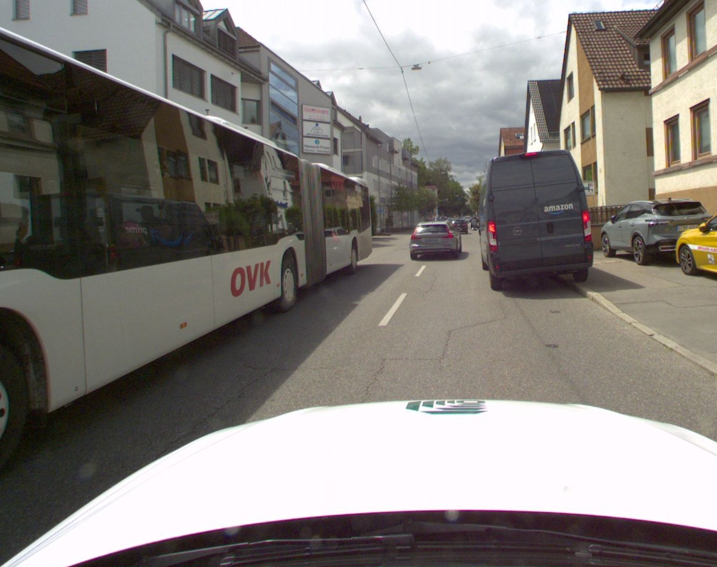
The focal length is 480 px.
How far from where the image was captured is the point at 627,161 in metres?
20.4

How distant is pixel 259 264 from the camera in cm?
749

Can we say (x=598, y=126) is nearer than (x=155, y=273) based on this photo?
No

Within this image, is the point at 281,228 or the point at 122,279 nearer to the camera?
the point at 122,279

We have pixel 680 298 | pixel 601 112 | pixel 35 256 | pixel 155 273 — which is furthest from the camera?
pixel 601 112

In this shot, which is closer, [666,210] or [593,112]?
[666,210]

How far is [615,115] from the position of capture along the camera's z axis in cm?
2034

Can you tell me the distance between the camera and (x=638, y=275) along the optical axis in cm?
935

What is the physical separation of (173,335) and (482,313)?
4339 millimetres

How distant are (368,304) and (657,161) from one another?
12639 millimetres

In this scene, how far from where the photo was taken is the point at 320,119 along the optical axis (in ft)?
107

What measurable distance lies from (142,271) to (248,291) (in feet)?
8.00

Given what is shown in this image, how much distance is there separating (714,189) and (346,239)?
1019 cm

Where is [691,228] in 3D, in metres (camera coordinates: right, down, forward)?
(6.77, -1.04, 8.82)

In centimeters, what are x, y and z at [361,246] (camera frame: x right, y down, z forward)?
(23, -120, 1579)

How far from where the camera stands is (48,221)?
4.04m

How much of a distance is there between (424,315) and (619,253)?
9.59 meters

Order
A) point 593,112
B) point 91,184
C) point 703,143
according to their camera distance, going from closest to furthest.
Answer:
1. point 91,184
2. point 703,143
3. point 593,112

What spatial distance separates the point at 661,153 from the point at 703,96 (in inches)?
123

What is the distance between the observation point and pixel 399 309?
27.0 ft

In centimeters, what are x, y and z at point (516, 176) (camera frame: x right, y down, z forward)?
(315, -206, 898)

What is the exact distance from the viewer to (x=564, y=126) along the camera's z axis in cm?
2805

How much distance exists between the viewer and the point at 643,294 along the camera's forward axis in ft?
25.0
